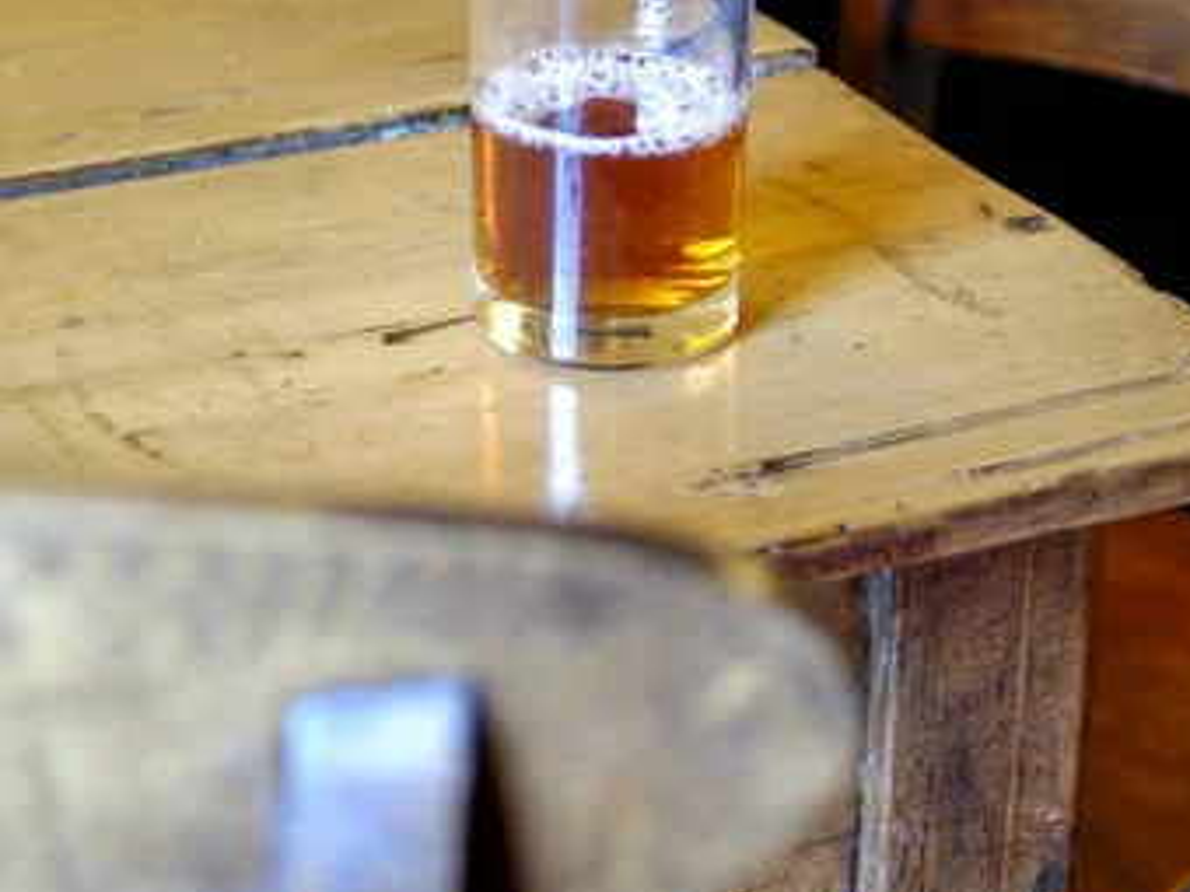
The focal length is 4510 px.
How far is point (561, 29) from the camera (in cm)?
98.3
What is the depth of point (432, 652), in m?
0.63
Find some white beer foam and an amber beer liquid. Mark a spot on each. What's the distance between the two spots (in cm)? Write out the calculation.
White beer foam: pixel (610, 75), depth: about 97.9 cm
Amber beer liquid: pixel (607, 201), depth: about 96.9 cm
Offset in the image plane: about 2.8 cm
Depth offset = 97.9 - 96.9 = 1.0 cm
Straight-line distance = sqrt(offset in the image plane^2 + depth offset^2) = sqrt(2.8^2 + 1.0^2) = 3.0 cm
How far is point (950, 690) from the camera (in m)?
1.00
